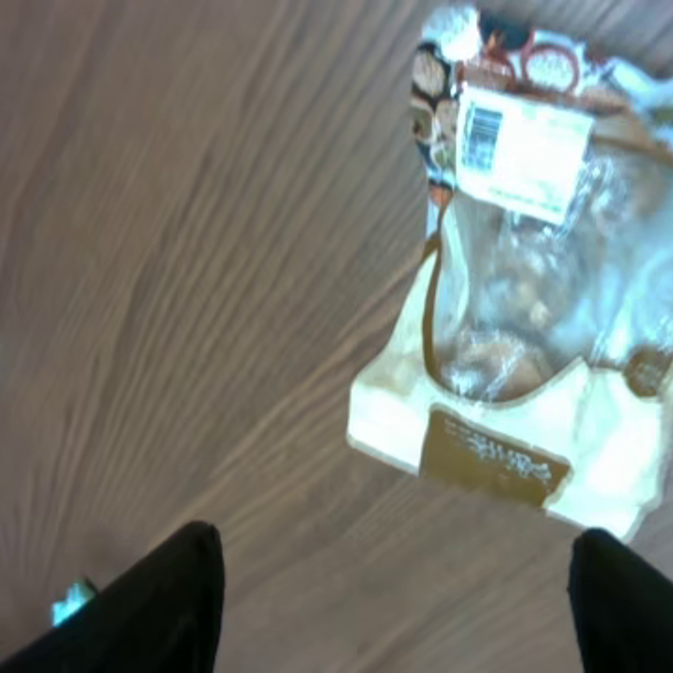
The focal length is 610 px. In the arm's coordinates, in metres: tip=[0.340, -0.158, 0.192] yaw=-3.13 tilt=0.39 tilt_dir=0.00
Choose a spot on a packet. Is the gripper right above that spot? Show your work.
Packet: pixel (623, 184)
Spot straight below the gripper: (579, 260)
Error right in the image ≈ 0.012 m
Error up in the image ≈ 0.031 m
Image right, in the arm's axes = (cos(yaw), sin(yaw)) = (cos(-3.13), sin(-3.13)) = (-1.000, -0.012)
Image up, in the arm's axes = (-sin(yaw), cos(yaw)) = (0.012, -1.000)
Move = error right * image right + error up * image up = 0.012 * (-1.000, -0.012) + 0.031 * (0.012, -1.000) = (-0.012, -0.031) m
New position = tip + move = (0.340, -0.158) + (-0.012, -0.031) = (0.328, -0.189) m
Length of the move = sqrt((-0.012)^2 + (-0.031)^2) = 0.033 m
Lined up (within 0.02 m)? 0.033 >= 0.02, so no
